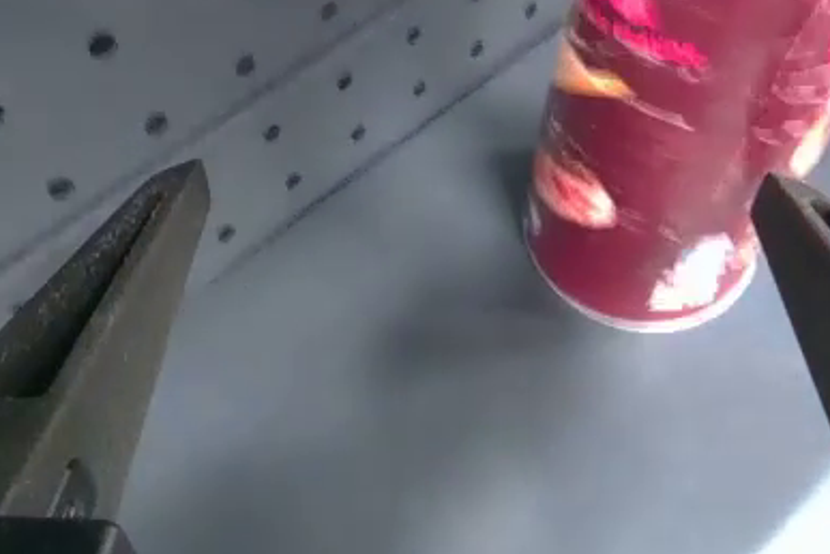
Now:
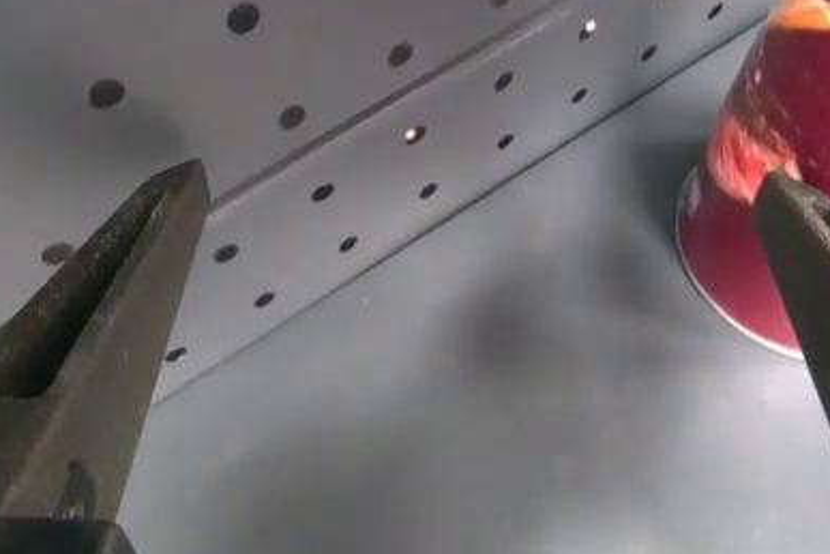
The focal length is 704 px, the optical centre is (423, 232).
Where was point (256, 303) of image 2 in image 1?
hidden
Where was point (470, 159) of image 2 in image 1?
[328, 150]
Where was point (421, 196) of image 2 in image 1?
[288, 184]
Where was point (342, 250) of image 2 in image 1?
[221, 236]
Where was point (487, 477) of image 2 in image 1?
[358, 414]
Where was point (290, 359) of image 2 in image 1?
[183, 336]
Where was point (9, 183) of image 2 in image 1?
out of view
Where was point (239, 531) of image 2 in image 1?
[146, 486]
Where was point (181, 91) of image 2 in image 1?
[57, 104]
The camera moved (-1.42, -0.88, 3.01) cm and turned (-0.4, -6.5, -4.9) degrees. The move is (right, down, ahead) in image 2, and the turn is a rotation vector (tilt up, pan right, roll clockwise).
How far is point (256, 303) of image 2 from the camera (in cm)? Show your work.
Same point in image 1: hidden, so can't triangulate
Depth: about 17.3 cm
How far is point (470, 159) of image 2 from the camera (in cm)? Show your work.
Same point in image 1: (328, 150)
Lens distortion: small
Corrected for the turn = (328, 150) rotated by (0.4, 6.5, 4.9) degrees = (416, 141)
Parallax in x = 416 - 470 = -54 px
Pixels from centre = 416 - 423 = -7 px
Depth = (focal length * move right - pixels from centre * move ahead) / parallax = (704 * (-1.42) - (-7) * 3.01) / (-54) = (-999.68 - (-21.07)) / (-54) = -978.61 / (-54) = 18.1 cm
